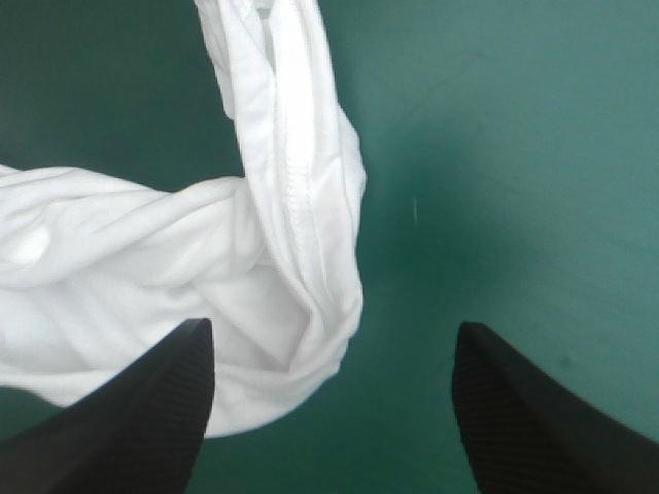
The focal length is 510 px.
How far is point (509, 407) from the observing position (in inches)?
3.55

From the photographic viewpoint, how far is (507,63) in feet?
0.586

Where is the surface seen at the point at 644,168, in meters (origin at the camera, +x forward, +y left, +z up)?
(0.173, -0.106, 0.018)

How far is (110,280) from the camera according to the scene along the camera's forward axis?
212 millimetres

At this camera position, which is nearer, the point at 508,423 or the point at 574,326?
the point at 508,423

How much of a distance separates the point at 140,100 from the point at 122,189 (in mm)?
37

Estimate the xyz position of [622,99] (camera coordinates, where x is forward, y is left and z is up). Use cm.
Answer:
(17.3, -9.9, 4.2)

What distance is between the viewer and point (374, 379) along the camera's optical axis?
0.200 m

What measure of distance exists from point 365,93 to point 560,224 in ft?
0.276

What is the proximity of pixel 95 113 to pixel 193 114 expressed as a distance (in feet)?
0.138

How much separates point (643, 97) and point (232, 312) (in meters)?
0.165

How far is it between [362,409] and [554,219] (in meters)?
0.102

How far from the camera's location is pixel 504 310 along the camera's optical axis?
0.614 feet

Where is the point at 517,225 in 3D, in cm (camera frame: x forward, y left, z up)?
(18.3, -6.8, -0.1)

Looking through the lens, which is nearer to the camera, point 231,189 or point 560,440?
point 560,440

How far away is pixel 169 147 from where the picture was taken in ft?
0.670

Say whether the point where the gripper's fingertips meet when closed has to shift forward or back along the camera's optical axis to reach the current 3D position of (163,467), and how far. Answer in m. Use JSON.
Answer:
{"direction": "back", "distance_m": 0.031}

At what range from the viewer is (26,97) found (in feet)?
0.700

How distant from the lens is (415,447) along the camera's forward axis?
200 mm

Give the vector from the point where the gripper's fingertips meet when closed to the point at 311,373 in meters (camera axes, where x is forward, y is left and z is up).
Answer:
(0.060, 0.008, -0.022)

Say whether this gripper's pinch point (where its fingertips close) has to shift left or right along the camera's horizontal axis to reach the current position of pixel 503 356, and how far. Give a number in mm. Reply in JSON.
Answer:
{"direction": "right", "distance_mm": 33}

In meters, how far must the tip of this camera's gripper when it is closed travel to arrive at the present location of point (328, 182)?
0.069

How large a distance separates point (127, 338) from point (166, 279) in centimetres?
3.2

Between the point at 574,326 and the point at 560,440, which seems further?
the point at 574,326

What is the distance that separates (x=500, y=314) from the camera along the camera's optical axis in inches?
7.38
